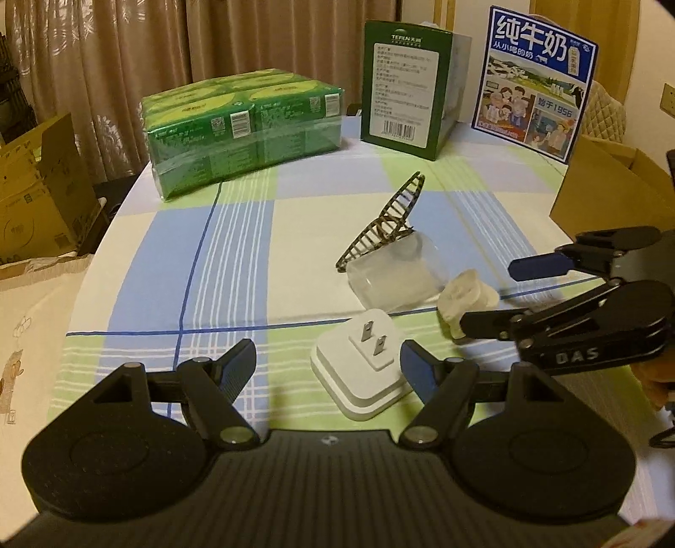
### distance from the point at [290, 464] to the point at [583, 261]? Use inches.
9 in

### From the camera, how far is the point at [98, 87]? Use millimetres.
945 mm

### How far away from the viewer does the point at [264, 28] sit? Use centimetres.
101 cm

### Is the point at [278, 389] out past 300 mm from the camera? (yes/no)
no

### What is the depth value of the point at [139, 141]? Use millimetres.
1213 mm

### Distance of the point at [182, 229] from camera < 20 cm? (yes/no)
no

